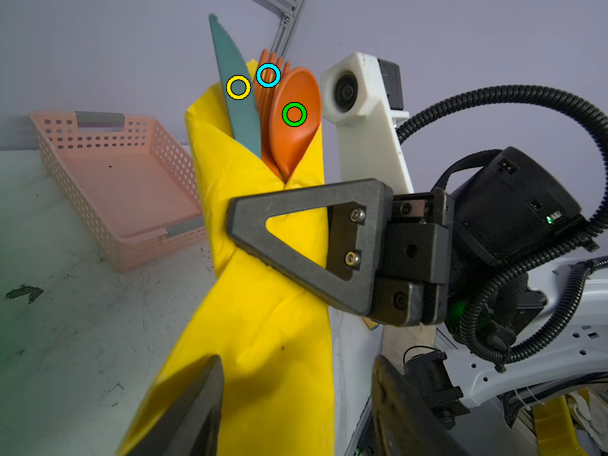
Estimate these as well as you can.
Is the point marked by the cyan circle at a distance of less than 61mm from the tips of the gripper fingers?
No.

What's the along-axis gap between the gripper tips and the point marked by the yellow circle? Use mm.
60

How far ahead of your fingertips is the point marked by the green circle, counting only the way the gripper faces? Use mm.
72

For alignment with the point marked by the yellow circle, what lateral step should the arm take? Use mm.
left: 25

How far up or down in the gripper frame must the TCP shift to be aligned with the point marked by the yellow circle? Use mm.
up: 87

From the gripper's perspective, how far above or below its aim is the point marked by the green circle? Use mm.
up: 77

